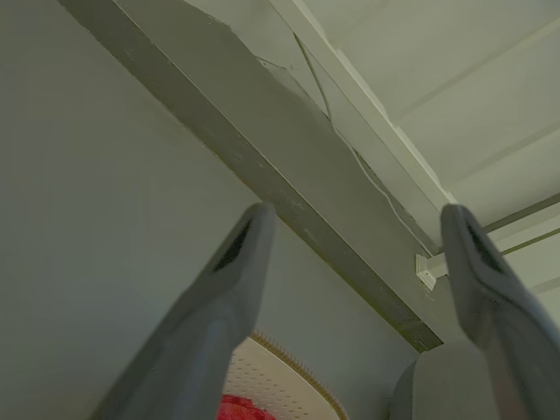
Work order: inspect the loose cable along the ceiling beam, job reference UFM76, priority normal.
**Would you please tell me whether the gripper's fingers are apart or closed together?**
Apart, with a wide gap

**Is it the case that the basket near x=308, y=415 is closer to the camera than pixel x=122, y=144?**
Yes

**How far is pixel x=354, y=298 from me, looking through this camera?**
Roughly 899 mm

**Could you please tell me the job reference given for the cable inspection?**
The job reference for the cable inspection is UFM76.

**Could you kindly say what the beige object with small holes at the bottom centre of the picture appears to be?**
It appears to be a basket, only partly in view, with something red in it.

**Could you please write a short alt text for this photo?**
A tilted view past two grey gripper fingers towards a grey wall and a pale ceiling, with part of a perforated basket below.

